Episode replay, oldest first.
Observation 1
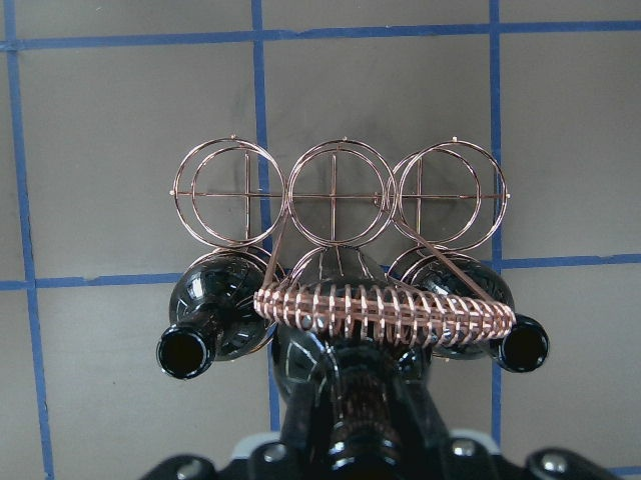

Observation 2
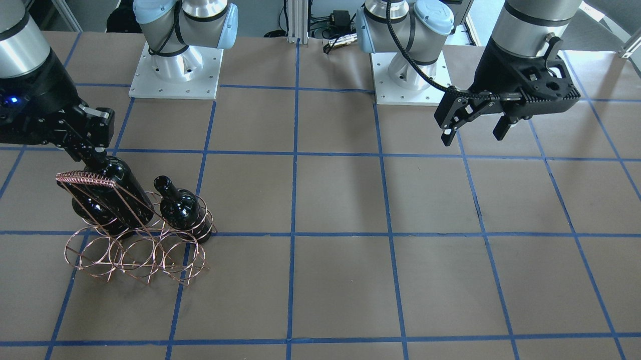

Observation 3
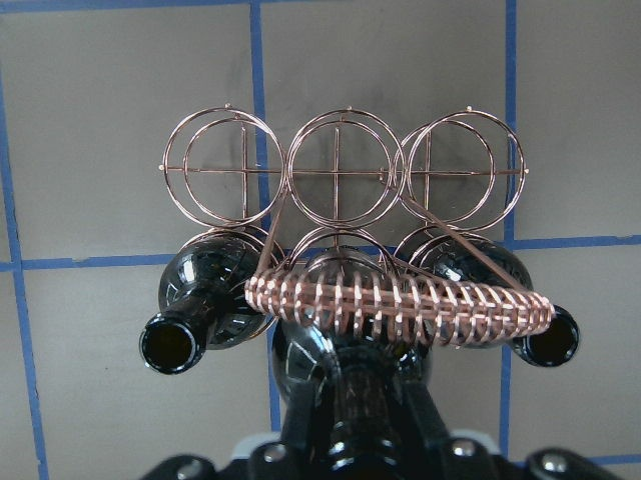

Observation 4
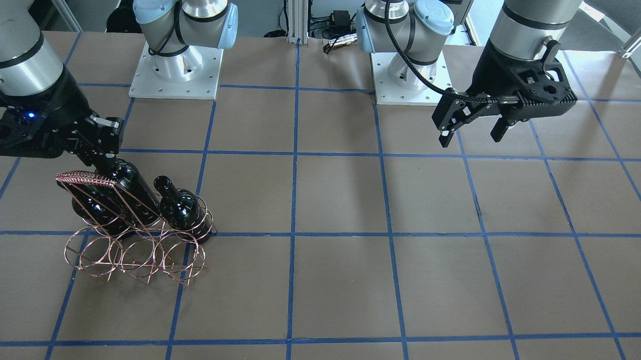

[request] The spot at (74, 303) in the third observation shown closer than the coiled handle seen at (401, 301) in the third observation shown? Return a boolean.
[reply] false
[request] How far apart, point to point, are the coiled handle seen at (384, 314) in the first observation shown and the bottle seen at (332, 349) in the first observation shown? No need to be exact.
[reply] The actual distance between the coiled handle seen at (384, 314) in the first observation shown and the bottle seen at (332, 349) in the first observation shown is close to 24 millimetres.
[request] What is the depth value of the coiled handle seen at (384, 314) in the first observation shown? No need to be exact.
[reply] Seen from the camera, the coiled handle seen at (384, 314) in the first observation shown lies at a depth of 159 millimetres.
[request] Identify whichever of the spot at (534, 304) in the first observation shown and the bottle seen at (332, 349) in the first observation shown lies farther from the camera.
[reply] When the spot at (534, 304) in the first observation shown and the bottle seen at (332, 349) in the first observation shown are compared by camera distance, the farther is the spot at (534, 304) in the first observation shown.
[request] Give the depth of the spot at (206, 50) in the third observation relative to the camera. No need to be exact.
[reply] The spot at (206, 50) in the third observation sits 425 millimetres from the camera.
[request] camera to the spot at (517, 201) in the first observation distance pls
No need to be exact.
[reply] The spot at (517, 201) in the first observation sits 478 millimetres from the camera.
